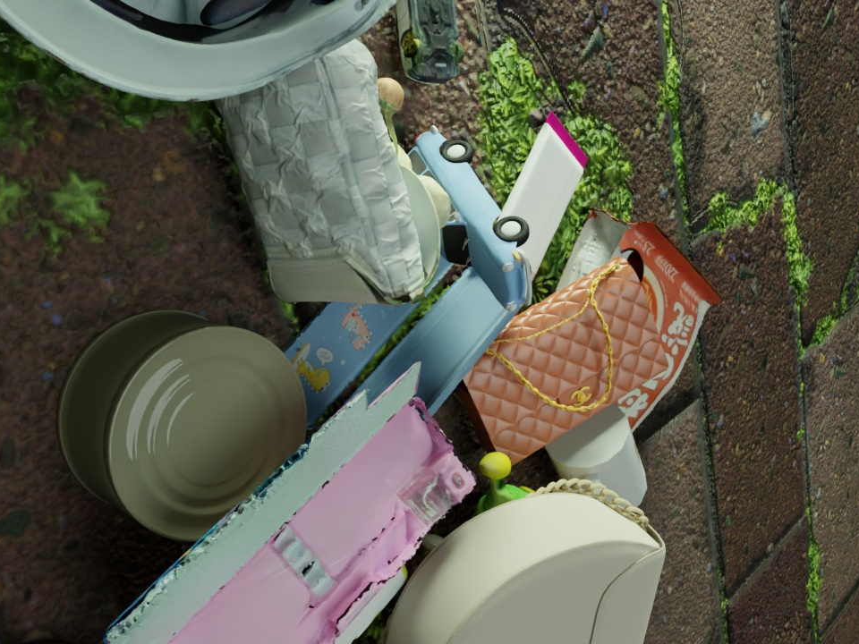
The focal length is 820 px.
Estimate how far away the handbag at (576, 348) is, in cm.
68.7
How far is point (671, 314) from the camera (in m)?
0.744
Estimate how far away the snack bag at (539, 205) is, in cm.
71.0
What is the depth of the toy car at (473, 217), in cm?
58.1
